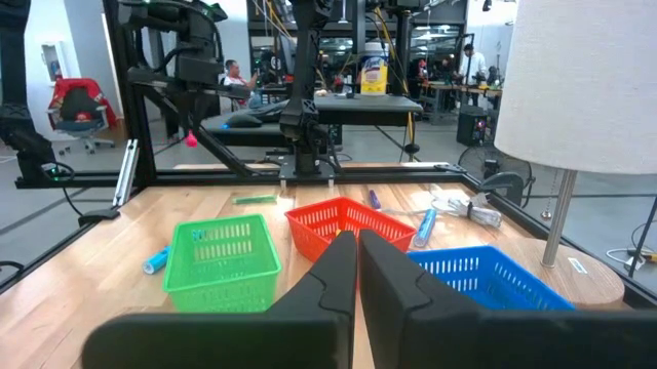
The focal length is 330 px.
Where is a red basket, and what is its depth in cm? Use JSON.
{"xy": [343, 214], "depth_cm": 52.2}
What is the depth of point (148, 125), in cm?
72.1
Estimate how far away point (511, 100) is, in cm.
33.0
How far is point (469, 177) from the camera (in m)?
0.76
